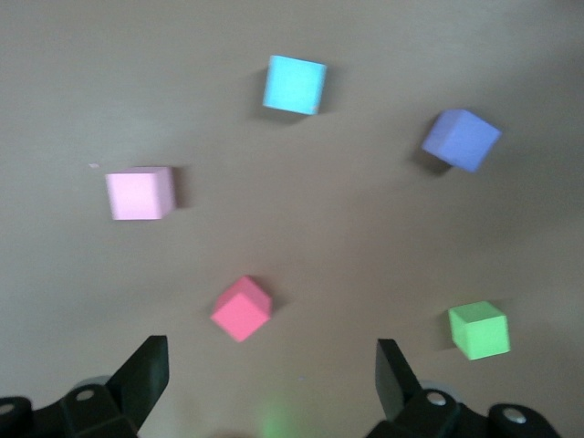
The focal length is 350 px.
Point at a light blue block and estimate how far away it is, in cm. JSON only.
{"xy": [295, 82], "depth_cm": 42.3}
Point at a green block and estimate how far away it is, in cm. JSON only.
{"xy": [479, 328], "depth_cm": 53.1}
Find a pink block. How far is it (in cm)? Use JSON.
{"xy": [242, 309], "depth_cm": 51.2}
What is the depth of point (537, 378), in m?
0.625
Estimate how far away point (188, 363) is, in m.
0.605
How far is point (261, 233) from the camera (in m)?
0.539
